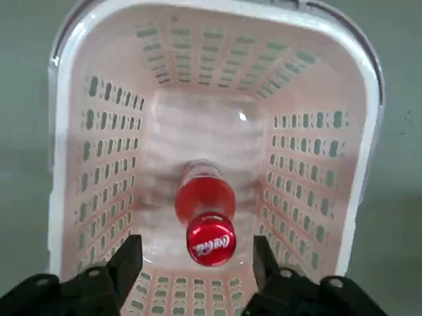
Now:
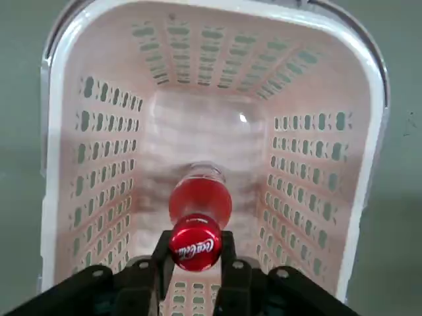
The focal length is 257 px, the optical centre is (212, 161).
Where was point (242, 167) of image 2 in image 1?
[242, 165]
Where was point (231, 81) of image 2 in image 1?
[231, 80]
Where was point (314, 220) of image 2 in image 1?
[312, 216]
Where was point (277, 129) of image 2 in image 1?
[276, 127]
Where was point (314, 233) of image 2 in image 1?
[312, 228]
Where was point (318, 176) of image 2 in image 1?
[316, 173]
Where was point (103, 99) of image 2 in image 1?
[106, 98]
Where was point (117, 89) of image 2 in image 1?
[120, 88]
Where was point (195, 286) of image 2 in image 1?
[196, 281]
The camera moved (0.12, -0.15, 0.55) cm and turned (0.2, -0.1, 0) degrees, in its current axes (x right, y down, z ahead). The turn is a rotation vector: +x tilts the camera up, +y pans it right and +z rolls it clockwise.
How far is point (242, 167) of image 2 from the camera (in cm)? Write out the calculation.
Match in image 1: (242, 165)
Lens distortion: small
Without the rotation = (242, 165) rotated by (-0.2, 0.1, 0) degrees = (242, 166)
Shift in y = 166 − 167 = -1 px, too small to triangulate
Depth ≈ 32.1 cm
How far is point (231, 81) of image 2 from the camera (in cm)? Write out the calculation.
Match in image 1: (231, 80)
Lens distortion: small
Without the rotation = (231, 80) rotated by (-0.2, 0.1, 0) degrees = (231, 81)
Shift in x = 231 − 231 = 0 px, too small to triangulate
Depth ≈ 26.2 cm
